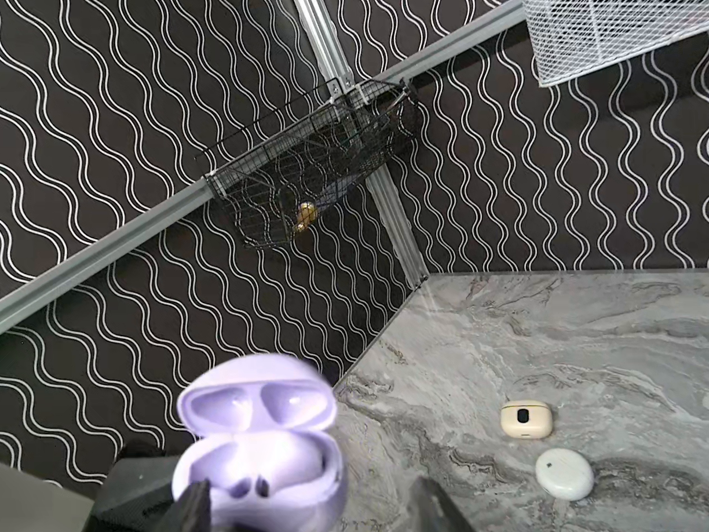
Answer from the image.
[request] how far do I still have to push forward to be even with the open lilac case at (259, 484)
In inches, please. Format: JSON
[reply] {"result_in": 0.3}
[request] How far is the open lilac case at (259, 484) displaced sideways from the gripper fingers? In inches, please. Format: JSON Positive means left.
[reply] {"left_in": 0.5}
